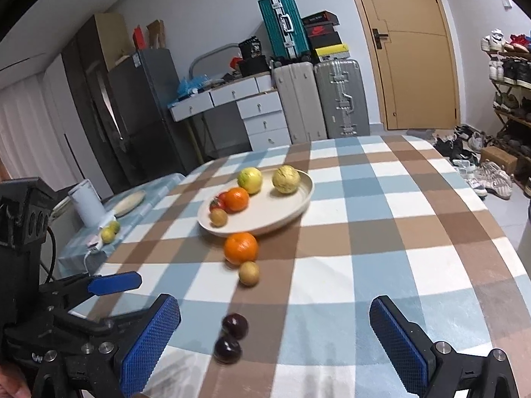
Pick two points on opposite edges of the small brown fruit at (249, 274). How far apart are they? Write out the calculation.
Actual span ≈ 2.7 cm
Opposite edges: (249, 261), (249, 286)
Span in the image = 286 - 261 = 25 px
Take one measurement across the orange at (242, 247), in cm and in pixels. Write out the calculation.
Actual span ≈ 4.1 cm
Opposite edges: (224, 253), (257, 243)
Span in the image = √((257 - 224)² + (253 - 243)²) = 34 px
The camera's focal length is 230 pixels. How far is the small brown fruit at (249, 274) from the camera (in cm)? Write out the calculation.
Depth = focal length × actual span / span in the image = 230 × 2.7 / 25 = 24.8 cm
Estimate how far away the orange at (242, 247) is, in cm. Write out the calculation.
Depth = focal length × actual span / span in the image = 230 × 4.1 / 34 = 27.7 cm
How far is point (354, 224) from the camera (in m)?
0.293
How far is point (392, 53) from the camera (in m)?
1.450
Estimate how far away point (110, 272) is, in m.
0.353
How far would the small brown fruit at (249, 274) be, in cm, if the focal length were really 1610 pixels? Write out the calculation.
Depth = focal length × actual span / span in the image = 1610 × 2.7 / 25 = 173.9 cm
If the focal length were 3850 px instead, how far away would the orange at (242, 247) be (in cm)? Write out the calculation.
Depth = focal length × actual span / span in the image = 3850 × 4.1 / 34 = 464.3 cm
